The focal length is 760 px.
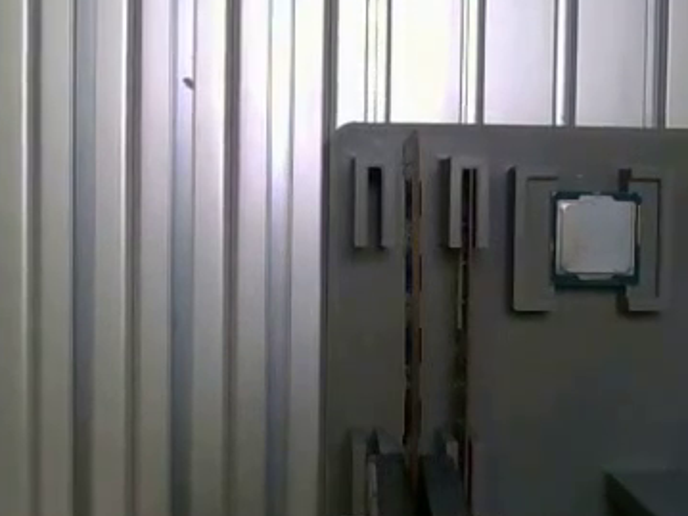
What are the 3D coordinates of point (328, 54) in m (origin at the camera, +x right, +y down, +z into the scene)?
(-0.006, -0.083, 0.307)

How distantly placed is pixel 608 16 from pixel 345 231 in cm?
14.1

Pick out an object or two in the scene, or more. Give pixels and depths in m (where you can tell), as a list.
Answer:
- slatted tabletop (91, 258): 0.307 m
- grey holder (566, 409): 0.313 m
- ram (411, 313)

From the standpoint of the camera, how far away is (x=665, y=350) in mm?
313

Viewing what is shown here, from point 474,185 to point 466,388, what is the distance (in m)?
0.08

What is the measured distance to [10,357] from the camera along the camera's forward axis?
1.012 ft

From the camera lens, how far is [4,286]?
1.006 ft

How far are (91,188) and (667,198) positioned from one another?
23.1 centimetres

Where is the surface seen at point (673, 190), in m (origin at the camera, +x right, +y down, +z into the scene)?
(0.136, -0.028, 0.308)

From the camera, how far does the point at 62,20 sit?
0.992ft

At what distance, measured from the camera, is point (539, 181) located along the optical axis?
0.976ft

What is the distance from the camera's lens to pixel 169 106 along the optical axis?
0.30 m

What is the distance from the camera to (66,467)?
31.1cm

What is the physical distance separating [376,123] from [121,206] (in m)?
0.11

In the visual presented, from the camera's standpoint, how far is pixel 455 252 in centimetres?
30.6
